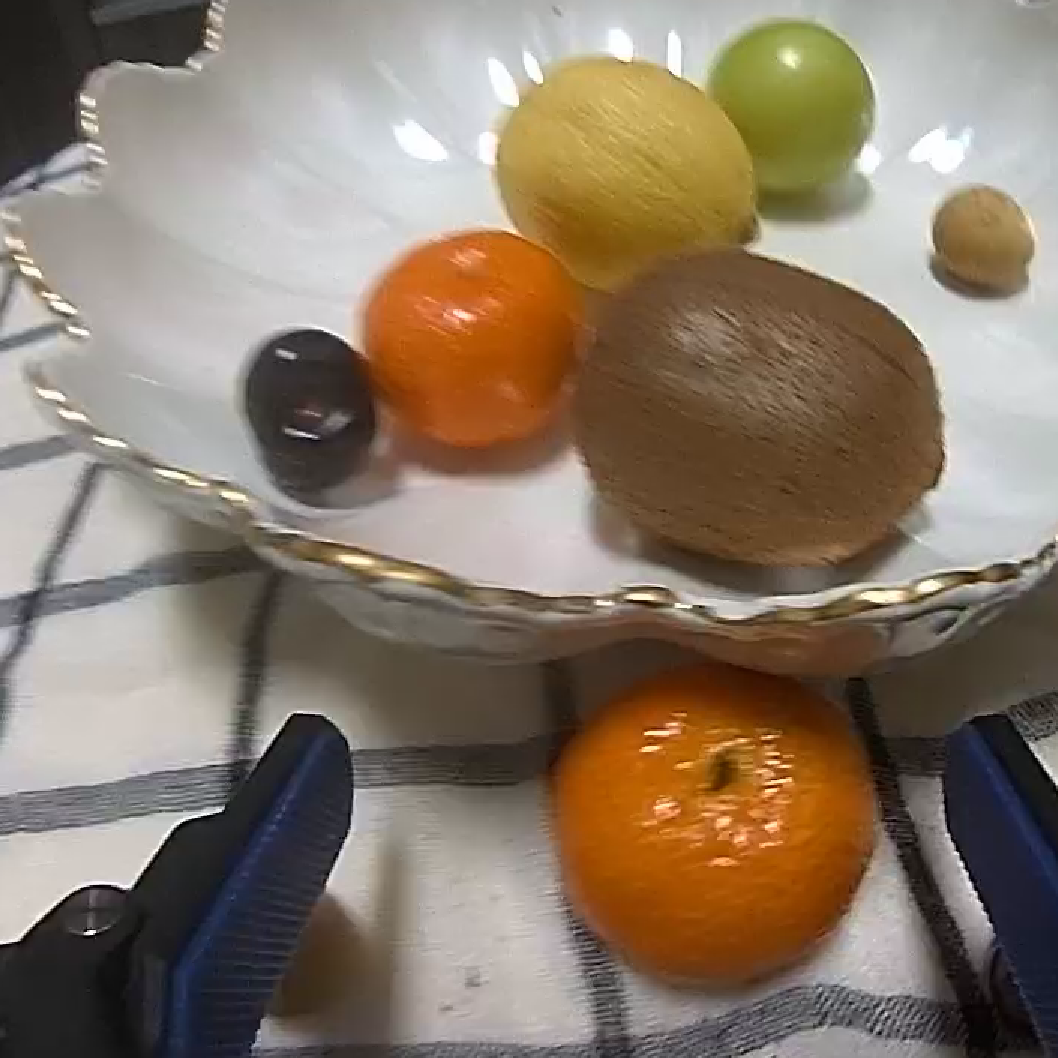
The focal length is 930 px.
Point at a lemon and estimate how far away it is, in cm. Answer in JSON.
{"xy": [628, 170], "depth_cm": 18.6}
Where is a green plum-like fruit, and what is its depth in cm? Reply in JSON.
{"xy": [787, 83], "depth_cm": 22.3}
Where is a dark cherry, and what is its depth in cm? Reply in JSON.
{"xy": [302, 393], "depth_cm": 15.6}
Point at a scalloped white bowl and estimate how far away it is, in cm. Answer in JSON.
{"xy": [261, 177], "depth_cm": 22.9}
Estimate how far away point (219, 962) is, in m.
0.073
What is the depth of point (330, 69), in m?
0.249
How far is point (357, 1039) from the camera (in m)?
0.121
